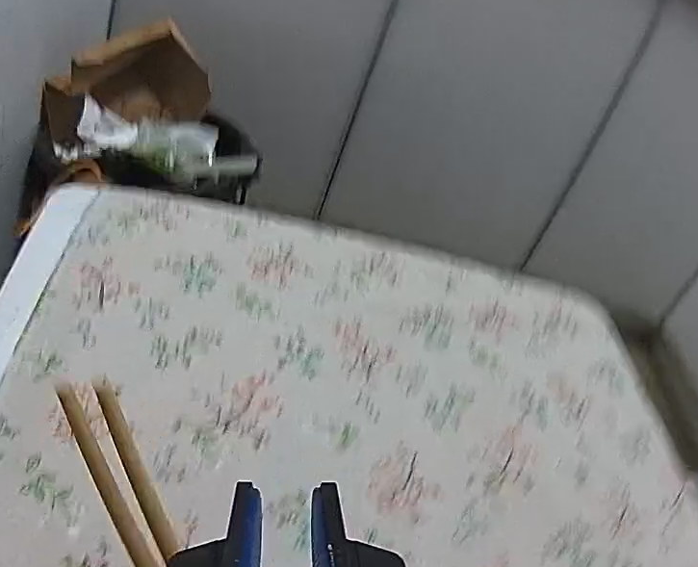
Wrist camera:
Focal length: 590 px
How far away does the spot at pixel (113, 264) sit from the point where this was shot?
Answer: 0.429 meters
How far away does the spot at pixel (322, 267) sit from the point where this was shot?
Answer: 0.519 meters
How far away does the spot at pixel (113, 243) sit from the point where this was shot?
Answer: 0.448 meters
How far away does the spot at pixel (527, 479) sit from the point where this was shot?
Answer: 0.416 meters
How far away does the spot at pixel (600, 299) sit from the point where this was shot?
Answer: 1.177 meters
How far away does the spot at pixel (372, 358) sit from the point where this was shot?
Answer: 0.455 meters
